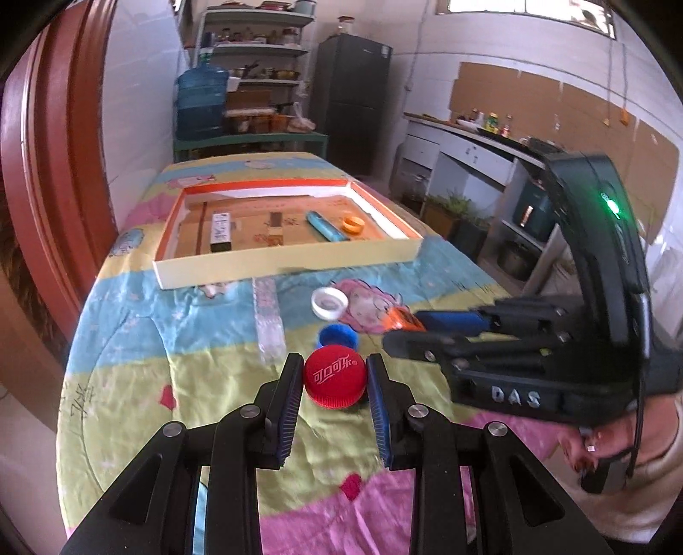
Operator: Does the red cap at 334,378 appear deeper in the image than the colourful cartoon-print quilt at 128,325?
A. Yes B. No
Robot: B
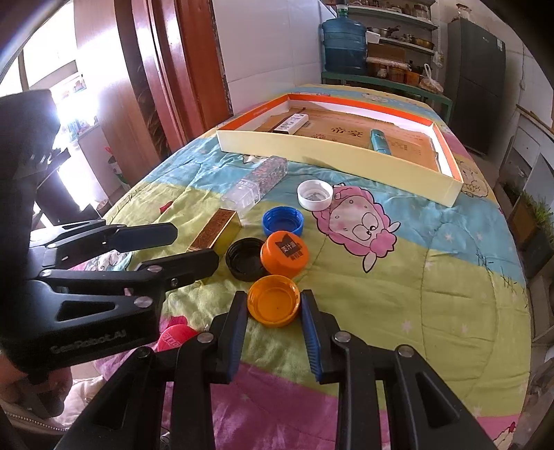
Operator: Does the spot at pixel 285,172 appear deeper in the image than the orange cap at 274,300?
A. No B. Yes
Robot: B
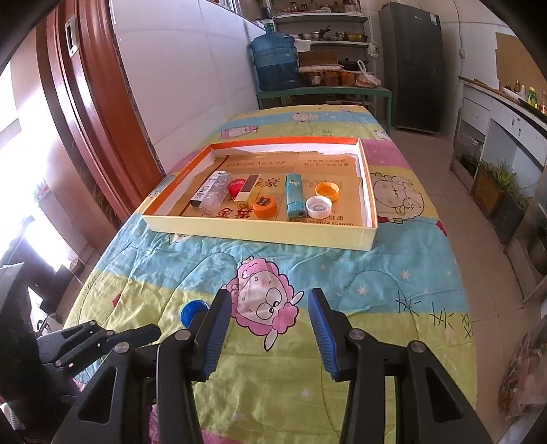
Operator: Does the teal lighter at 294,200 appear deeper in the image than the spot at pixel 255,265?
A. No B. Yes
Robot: B
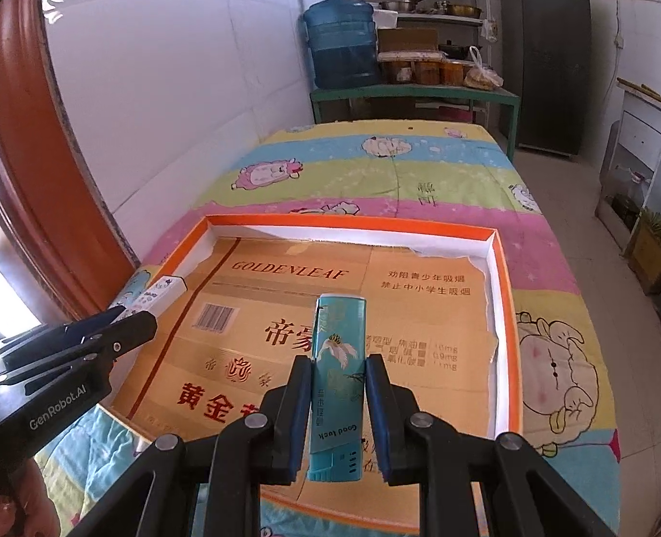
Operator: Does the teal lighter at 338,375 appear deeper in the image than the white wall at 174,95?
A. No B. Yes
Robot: A
